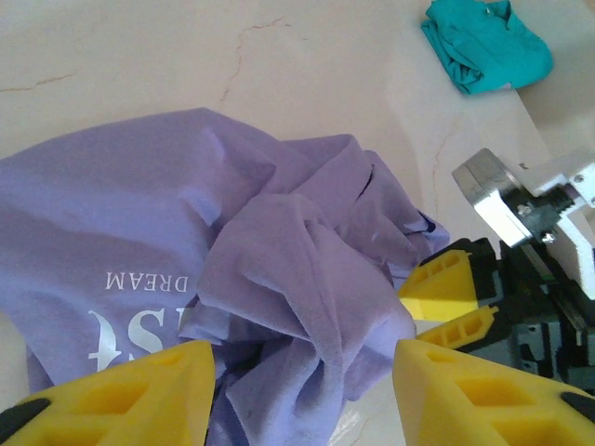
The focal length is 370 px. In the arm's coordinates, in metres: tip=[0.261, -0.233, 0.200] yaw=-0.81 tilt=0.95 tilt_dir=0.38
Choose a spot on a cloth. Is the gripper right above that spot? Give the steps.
Cloth: at (106, 273)
Going straight down, the gripper lands at: (178, 372)
Offset right in the image ~ -0.053 m
Offset up in the image ~ 0.047 m
Image right, in the arm's axes = (cos(yaw), sin(yaw)) = (cos(-0.81), sin(-0.81)) = (0.689, -0.724)
Image up, in the arm's axes = (-sin(yaw), cos(yaw)) = (0.724, 0.689)
Move = offset right * image right + offset up * image up = -0.053 * (0.689, -0.724) + 0.047 * (0.724, 0.689) = (-0.002, 0.071) m
New position = tip + move = (0.261, -0.233) + (-0.002, 0.071) = (0.259, -0.162) m
Length of the move = sqrt((-0.002)**2 + 0.071**2) = 0.071 m
Lined up (within 0.02 m)? 0.071 >= 0.02, so no
